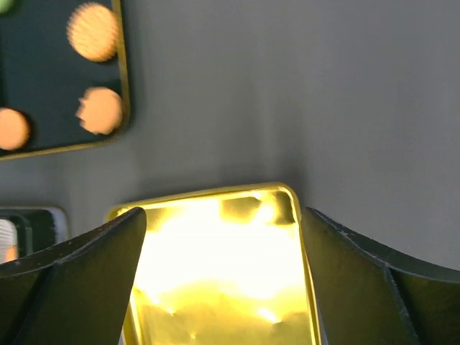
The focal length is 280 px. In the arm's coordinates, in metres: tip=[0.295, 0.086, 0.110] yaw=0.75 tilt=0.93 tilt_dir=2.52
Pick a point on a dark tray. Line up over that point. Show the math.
Dark tray: pixel (45, 77)
Where the gripper would land: (251, 201)
Error right in the image ≈ -0.210 m
Error up in the image ≈ 0.122 m
Image right, in the arm's axes = (cos(yaw), sin(yaw)) = (cos(0.75), sin(0.75)) = (0.732, 0.682)
Image up, in the arm's axes = (-sin(yaw), cos(yaw)) = (-0.682, 0.732)
Move = error right × image right + error up × image up = -0.210 × (0.732, 0.682) + 0.122 × (-0.682, 0.732) = (-0.237, -0.054) m
Target = tip + move = (0.295, 0.086) + (-0.237, -0.054) = (0.058, 0.032) m
Distance to move = √((-0.237)² + (-0.054)²) = 0.243 m
Lined up before the move (within 0.02 m)? 0.243 ≥ 0.02, so no
